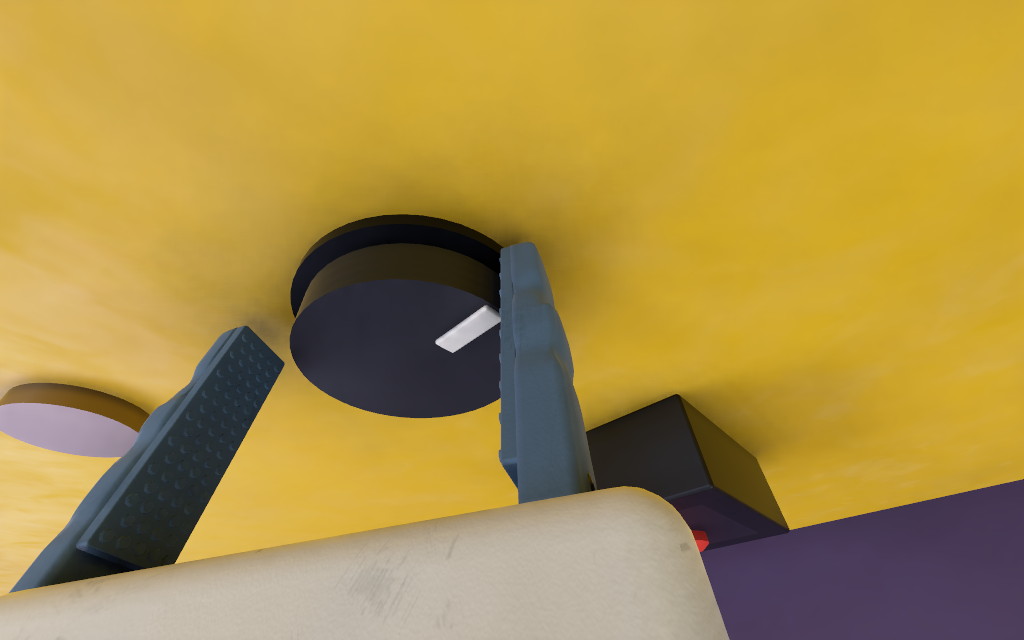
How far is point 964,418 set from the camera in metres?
0.263

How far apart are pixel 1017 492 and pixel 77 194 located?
3.171 ft

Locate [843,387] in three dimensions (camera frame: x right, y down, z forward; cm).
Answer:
(18.2, 3.7, 22.3)

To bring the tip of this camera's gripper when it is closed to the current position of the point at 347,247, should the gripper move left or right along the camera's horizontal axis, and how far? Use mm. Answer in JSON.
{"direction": "left", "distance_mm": 51}

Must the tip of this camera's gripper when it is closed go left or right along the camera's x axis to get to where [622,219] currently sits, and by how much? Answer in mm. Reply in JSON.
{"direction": "right", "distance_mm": 37}

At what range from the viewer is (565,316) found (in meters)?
0.165

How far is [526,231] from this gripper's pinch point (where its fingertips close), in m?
0.015

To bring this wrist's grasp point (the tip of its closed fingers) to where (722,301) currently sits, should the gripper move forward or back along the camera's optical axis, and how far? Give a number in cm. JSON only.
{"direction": "forward", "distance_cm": 2.8}

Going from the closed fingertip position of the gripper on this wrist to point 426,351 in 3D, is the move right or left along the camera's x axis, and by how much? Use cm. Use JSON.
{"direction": "left", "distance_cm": 2.8}

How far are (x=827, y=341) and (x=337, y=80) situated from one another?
0.221 m

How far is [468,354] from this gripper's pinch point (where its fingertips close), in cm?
3.1

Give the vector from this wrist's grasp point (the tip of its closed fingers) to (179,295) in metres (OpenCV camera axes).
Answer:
(-0.118, 0.006, 0.009)

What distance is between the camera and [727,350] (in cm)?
19.0

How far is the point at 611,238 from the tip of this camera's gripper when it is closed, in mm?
37

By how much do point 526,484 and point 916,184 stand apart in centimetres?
15.6

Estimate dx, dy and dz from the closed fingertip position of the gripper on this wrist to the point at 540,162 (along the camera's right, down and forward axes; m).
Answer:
(0.009, -0.030, -0.021)

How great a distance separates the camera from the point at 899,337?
0.191m

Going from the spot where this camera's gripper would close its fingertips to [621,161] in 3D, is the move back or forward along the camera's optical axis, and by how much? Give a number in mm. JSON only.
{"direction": "back", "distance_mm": 19}

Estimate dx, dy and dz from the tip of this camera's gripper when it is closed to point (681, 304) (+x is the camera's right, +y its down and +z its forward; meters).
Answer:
(0.069, 0.009, 0.028)

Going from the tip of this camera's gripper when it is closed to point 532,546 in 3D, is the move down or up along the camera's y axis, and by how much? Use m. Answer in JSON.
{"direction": "down", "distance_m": 0.042}
